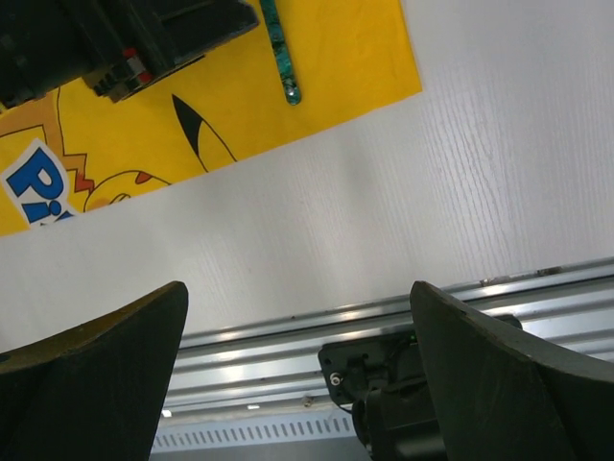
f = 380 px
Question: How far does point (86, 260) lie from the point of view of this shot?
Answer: roughly 433 millimeters

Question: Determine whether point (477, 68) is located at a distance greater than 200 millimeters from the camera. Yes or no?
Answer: yes

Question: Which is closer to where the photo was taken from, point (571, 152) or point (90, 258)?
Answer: point (571, 152)

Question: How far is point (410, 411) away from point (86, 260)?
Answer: roughly 382 millimeters

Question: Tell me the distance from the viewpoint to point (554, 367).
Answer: roughly 67 millimeters

